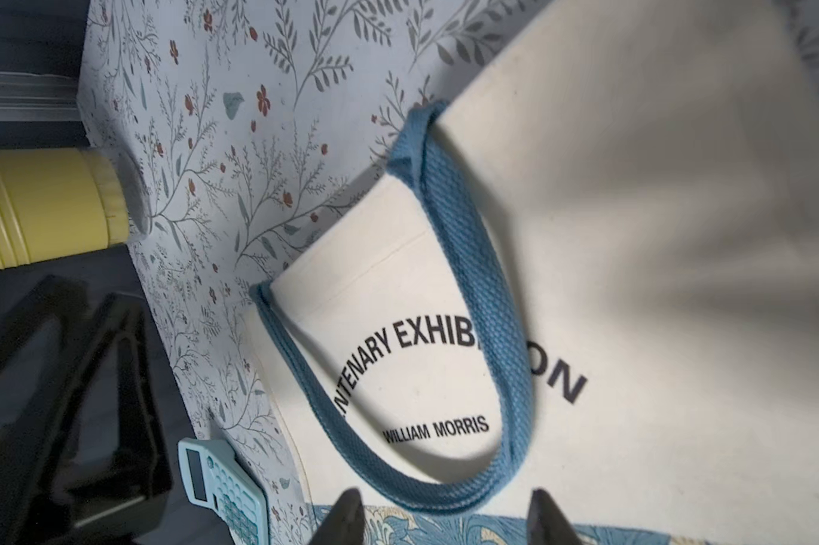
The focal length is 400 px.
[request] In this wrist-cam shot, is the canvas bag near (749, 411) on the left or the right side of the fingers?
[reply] Pretty sure it's right.
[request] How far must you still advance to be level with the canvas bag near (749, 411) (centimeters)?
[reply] 3.1 centimeters more.
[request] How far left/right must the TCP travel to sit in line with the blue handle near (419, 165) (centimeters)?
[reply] From here, 1.2 centimeters left.
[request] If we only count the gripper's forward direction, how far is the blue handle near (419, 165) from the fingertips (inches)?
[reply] 3.4 inches from the fingertips.
